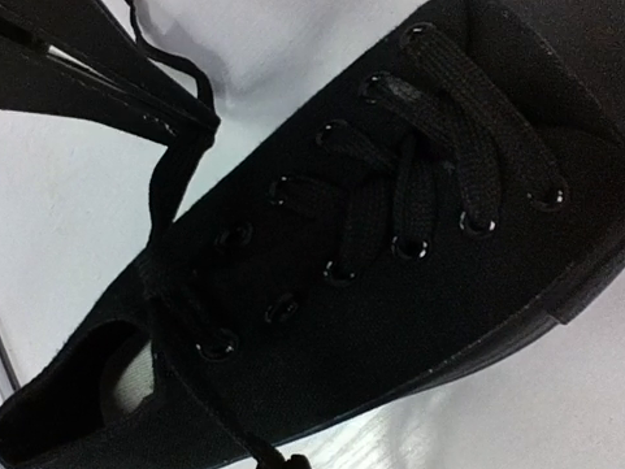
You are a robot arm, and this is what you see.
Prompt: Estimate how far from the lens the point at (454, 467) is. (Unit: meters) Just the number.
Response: 0.122

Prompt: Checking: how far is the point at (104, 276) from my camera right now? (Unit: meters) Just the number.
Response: 0.199

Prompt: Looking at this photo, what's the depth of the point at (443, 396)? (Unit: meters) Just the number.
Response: 0.127

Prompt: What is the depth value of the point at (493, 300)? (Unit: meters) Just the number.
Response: 0.093

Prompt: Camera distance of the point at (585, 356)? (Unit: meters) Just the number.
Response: 0.110

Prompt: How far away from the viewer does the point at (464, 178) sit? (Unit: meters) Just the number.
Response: 0.091

